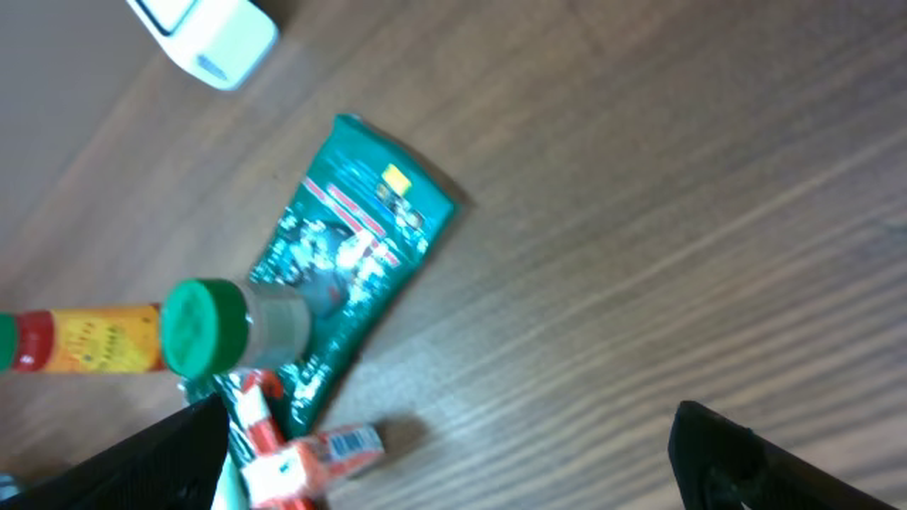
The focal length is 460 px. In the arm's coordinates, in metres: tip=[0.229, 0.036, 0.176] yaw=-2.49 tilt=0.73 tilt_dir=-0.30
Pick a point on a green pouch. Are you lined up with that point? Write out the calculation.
Green pouch: at (370, 211)
Spot straight below the gripper: (605, 360)
Gap right in the image ≈ -0.155 m
Gap up in the image ≈ 0.099 m
Image right, in the arm's axes = (cos(yaw), sin(yaw)) = (cos(-2.49), sin(-2.49)) = (-0.795, -0.606)
Image up, in the arm's axes = (-sin(yaw), cos(yaw)) = (0.606, -0.795)
Move = gap right · image right + gap up · image up = -0.155 · (-0.795, -0.606) + 0.099 · (0.606, -0.795) = (0.183, 0.015) m
New position = tip + move = (0.229, 0.036) + (0.183, 0.015) = (0.412, 0.051) m
Length of the move = √(0.183² + 0.015²) = 0.184 m
Lined up (within 0.02 m)? 0.184 ≥ 0.02, so no
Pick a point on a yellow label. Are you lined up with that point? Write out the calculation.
Yellow label: at (108, 342)
Spot straight below the gripper: (605, 360)
Gap right in the image ≈ -0.358 m
Gap up in the image ≈ 0.004 m
Image right, in the arm's axes = (cos(yaw), sin(yaw)) = (cos(-2.49), sin(-2.49)) = (-0.795, -0.606)
Image up, in the arm's axes = (-sin(yaw), cos(yaw)) = (0.606, -0.795)
Move = gap right · image right + gap up · image up = -0.358 · (-0.795, -0.606) + 0.004 · (0.606, -0.795) = (0.287, 0.214) m
New position = tip + move = (0.229, 0.036) + (0.287, 0.214) = (0.516, 0.250) m
Length of the move = √(0.287² + 0.214²) = 0.358 m
Lined up (within 0.02 m)? 0.358 ≥ 0.02, so no
